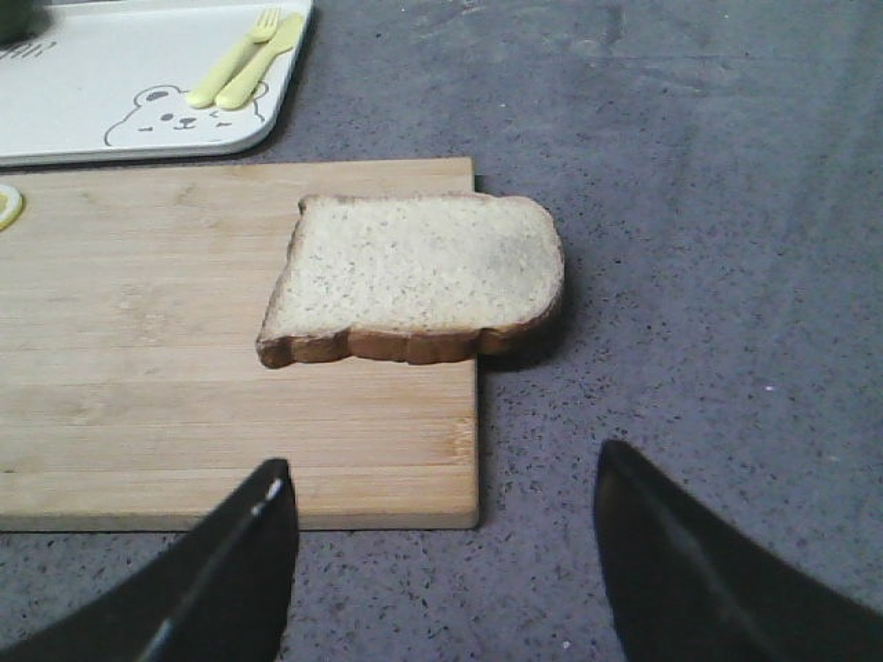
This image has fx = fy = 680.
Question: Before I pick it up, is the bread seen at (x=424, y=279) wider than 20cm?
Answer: nope

